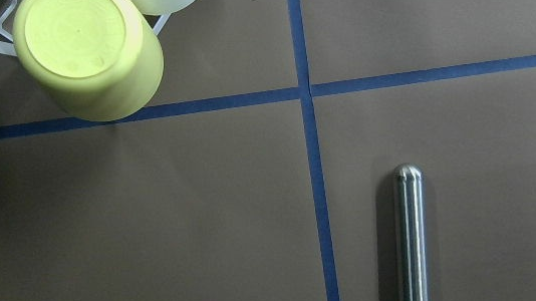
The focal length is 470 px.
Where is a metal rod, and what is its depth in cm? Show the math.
Pixel: (408, 176)
Edge pixels: (399, 256), (426, 255)
Size in the image = √((426 - 399)² + (256 - 255)²) = 27 px
Physical size ≈ 2.1 cm
Distance = focal length × physical size / size in the image = 470 × 2.1 / 27 = 36.6 cm
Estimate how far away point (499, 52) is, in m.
0.378
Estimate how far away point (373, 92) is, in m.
0.376
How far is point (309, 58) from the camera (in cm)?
37.5
